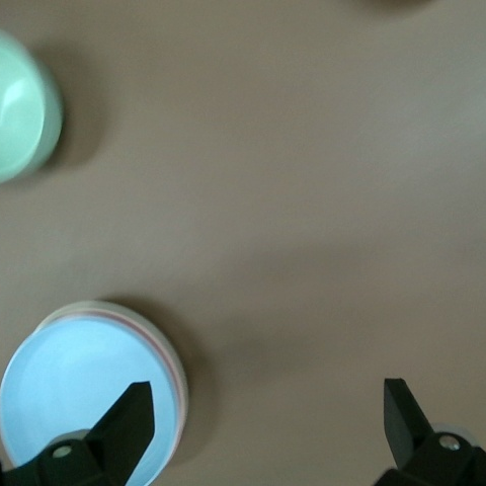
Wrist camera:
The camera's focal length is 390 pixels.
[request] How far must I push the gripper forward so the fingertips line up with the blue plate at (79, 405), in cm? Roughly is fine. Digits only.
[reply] 24
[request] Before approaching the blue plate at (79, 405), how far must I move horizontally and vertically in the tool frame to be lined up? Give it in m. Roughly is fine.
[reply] 0.22 to the left, 0.14 down
